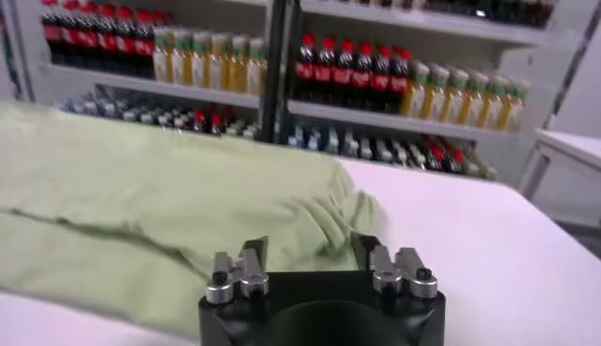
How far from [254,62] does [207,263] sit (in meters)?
1.045

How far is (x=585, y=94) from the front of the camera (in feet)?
5.399

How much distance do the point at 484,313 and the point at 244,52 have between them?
1.146 metres

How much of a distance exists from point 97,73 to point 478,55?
1.581 metres

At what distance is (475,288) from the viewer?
0.261m

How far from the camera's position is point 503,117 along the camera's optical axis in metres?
1.139

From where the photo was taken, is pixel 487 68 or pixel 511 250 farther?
pixel 487 68

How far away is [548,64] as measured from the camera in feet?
3.485

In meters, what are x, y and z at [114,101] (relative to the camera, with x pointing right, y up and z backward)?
(-0.821, 0.326, -1.336)

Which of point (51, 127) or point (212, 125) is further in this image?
point (212, 125)

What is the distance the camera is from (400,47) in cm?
127.5

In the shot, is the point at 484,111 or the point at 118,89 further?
the point at 118,89

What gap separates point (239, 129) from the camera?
4.304 ft

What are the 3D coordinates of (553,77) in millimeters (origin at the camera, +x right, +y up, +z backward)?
(838, 332, -1036)

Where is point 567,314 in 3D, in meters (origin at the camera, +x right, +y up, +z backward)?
(0.211, -0.110, -0.247)

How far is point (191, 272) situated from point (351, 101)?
104.7cm

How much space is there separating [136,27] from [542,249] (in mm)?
1349

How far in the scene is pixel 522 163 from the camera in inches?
44.95

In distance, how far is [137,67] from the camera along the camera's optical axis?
1203 mm

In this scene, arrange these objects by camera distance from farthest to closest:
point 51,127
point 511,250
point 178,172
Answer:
1. point 51,127
2. point 178,172
3. point 511,250

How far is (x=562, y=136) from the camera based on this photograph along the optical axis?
0.953 m

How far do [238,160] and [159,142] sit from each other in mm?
131

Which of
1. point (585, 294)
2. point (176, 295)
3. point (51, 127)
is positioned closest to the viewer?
point (176, 295)
